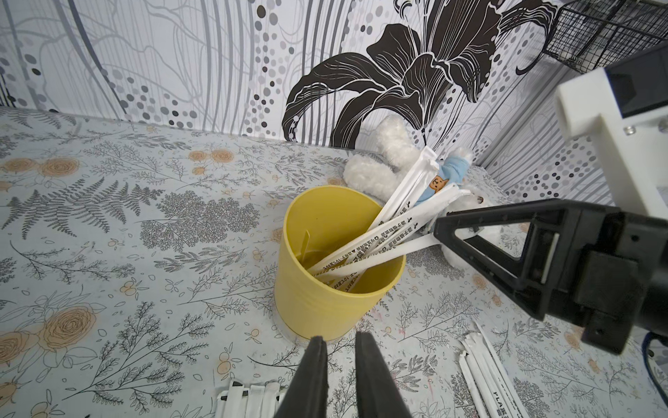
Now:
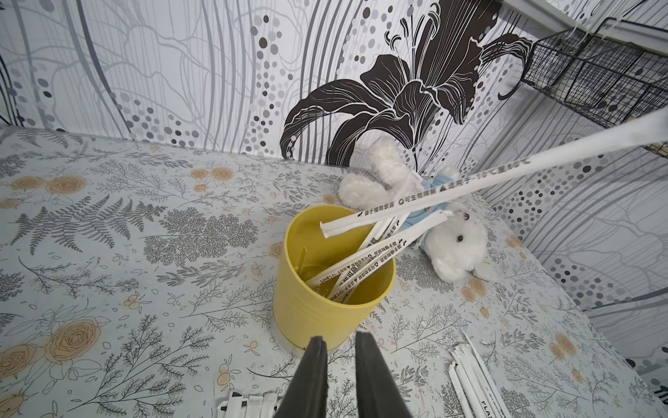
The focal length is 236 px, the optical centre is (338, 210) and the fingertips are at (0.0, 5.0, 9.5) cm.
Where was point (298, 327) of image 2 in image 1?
[301, 316]
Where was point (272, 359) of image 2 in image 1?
[274, 347]
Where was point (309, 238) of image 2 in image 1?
[312, 221]
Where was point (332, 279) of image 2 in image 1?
[337, 265]
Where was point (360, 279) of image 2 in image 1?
[366, 265]
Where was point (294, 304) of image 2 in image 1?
[295, 293]
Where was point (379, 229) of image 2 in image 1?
[388, 211]
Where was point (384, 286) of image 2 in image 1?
[393, 273]
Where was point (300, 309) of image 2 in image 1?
[302, 298]
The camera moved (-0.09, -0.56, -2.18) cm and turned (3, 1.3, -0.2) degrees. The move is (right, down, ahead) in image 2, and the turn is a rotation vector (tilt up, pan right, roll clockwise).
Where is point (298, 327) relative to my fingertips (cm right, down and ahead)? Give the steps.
Match in image 1: (301, 316)
Lens distortion: small
Corrected for the turn = (301, 316) rotated by (-3, -1.3, 0.2) degrees = (294, 332)
Parallax in y = 332 - 327 = 5 px, too small to triangulate
Depth by eye ≈ 23.7 cm
Right of the camera ≈ -4.0 cm
Down from the camera ≈ 11.0 cm
From the fingertips = (right, down, depth) - fingertips = (-4.0, 11.0, 23.7) - (0.0, 5.0, 9.5) = (-4.0, 6.0, 14.2) cm
Between the fingers? no
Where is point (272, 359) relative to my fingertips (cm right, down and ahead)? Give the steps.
Match in image 1: (274, 347)
Lens distortion: small
Corrected for the turn = (274, 347) rotated by (-3, -1.3, 0.2) degrees = (265, 365)
Parallax in x = 265 - 272 = -7 px, too small to triangulate
Depth by eye ≈ 28.8 cm
Right of the camera ≈ -8.1 cm
Down from the camera ≈ 17.0 cm
From the fingertips = (right, down, depth) - fingertips = (-8.1, 17.0, 28.8) - (0.0, 5.0, 9.5) = (-8.1, 12.0, 19.3) cm
Between the fingers? no
